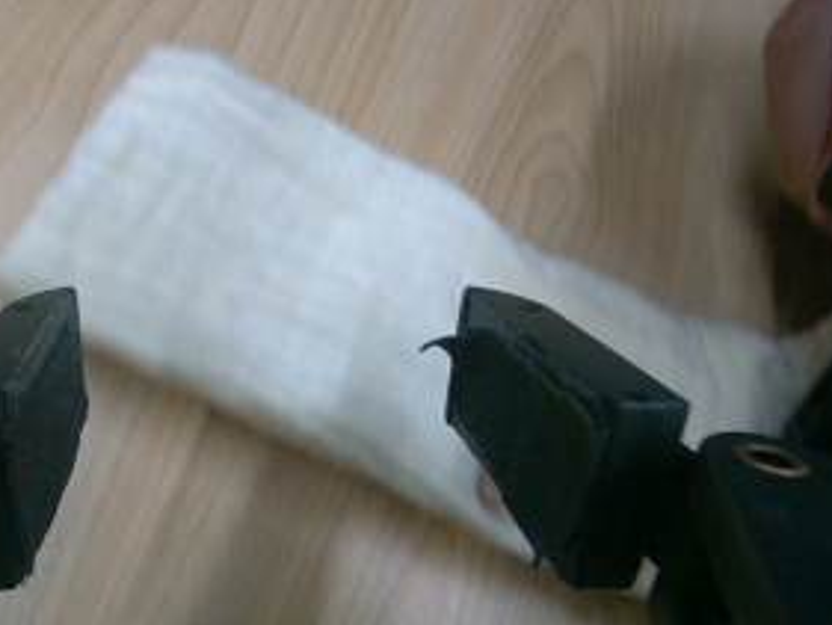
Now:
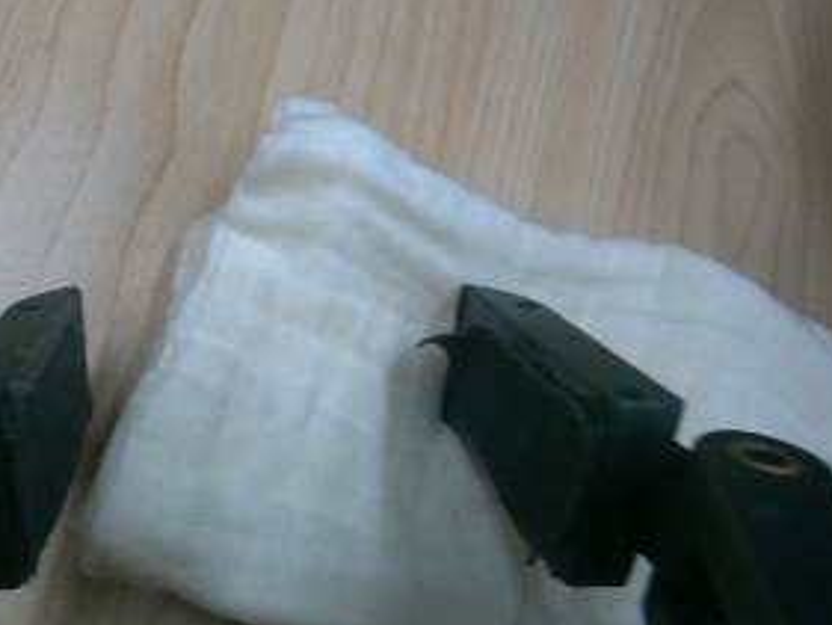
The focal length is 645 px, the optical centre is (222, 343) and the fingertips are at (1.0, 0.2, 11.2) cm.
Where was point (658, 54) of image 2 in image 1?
[502, 111]
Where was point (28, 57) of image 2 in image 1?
[36, 81]
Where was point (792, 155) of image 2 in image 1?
[592, 190]
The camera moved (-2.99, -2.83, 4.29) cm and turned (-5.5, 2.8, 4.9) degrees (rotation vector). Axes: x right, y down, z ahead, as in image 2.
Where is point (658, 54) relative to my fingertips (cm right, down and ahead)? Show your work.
Match in image 1: (502, 111)
Lens distortion: small
With the camera's turn undone = (502, 111) rotated by (5.5, -2.8, -4.9) degrees = (452, 21)
Disparity in x = 452 - 658 = -206 px
Pixels from centre = 452 - 222 = 230 px
Depth = (focal length × move right - pixels from centre × move ahead) / disparity = (645 × (-2.99) - 230 × 4.29) / (-206) = (-1928.55 - 986.7) / (-206) = -2915.25 / (-206) = 14.2 cm
Right of the camera = (x - centre x) × depth / focal length = (658 - 222) × 14.2 / 645 = 9.6 cm
Down from the camera = (y - centre y) × depth / focal length = (54 - 343) × 14.2 / 645 = -6.4 cm
From the fingertips = (right, down, depth) - fingertips = (9.6, -6.4, 14.2) - (1.0, 0.2, 11.2) = (8.6, -6.6, 3.0) cm
Between the fingers? no
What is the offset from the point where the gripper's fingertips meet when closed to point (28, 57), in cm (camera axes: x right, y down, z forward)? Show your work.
Match in image 1: (36, 81)
Lens distortion: small
With the camera's turn undone = (36, 81) rotated by (5.5, -2.8, -4.9) degrees = (-34, 20)
Disparity in x = -34 - 28 = -62 px
Pixels from centre = -34 - 222 = -256 px
Depth = (focal length × move right - pixels from centre × move ahead) / disparity = (645 × (-2.99) - (-256) × 4.29) / (-62) = (-1928.55 - (-1098.24)) / (-62) = -830.31 / (-62) = 13.4 cm
Right of the camera = (x - centre x) × depth / focal length = (28 - 222) × 13.4 / 645 = -4.0 cm
Down from the camera = (y - centre y) × depth / focal length = (57 - 343) × 13.4 / 645 = -5.9 cm
From the fingertips = (right, down, depth) - fingertips = (-4.0, -5.9, 13.4) - (1.0, 0.2, 11.2) = (-5.0, -6.1, 2.2) cm
Between the fingers? no
